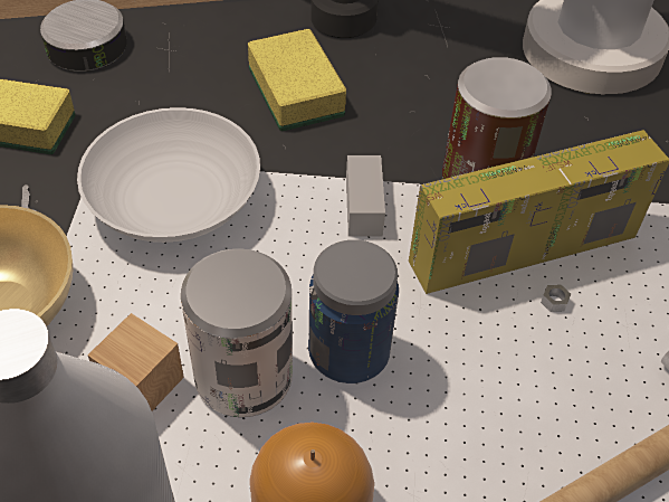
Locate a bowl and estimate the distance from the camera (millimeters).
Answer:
(169, 173), 788 millimeters

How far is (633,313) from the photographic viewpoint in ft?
2.328

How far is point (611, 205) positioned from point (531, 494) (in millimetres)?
242

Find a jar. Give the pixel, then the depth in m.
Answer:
(352, 311), 0.586 m

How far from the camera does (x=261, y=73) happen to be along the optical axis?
84.3cm

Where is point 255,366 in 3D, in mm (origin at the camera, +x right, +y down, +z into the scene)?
(-53, 77, 583)

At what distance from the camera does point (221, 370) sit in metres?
0.585

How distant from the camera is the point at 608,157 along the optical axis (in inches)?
27.16

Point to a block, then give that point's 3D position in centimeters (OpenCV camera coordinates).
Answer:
[365,196], at (2.6, -4.6, 74.1)

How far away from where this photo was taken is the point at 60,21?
88.1 cm

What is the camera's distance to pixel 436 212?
649 mm

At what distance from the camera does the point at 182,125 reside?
0.797 meters

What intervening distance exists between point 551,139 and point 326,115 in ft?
0.694

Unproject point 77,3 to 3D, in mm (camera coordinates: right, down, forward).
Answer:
(-270, -259, 902)

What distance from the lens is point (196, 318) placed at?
55.8cm

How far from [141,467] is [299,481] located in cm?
19.2

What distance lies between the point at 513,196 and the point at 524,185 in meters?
0.015

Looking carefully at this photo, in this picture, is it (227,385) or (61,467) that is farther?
(227,385)
